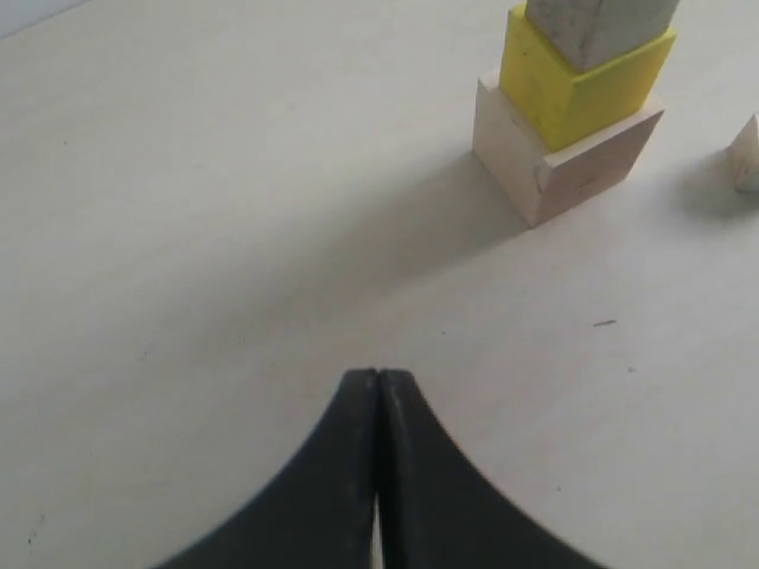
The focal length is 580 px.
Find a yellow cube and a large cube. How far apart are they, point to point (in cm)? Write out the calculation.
Yellow cube: at (567, 106), depth ≈ 30.1 cm
Large cube: at (547, 183), depth ≈ 35.1 cm
Offset across the image ≈ 3.3 cm
Depth offset = 35.1 - 30.1 = 5.0 cm
Distance = √(offset across the image² + depth offset²) = √(3.3² + 5.0²) = 6.0 cm
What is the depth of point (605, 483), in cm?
33.7
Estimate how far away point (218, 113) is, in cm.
47.7
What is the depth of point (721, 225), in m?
0.394
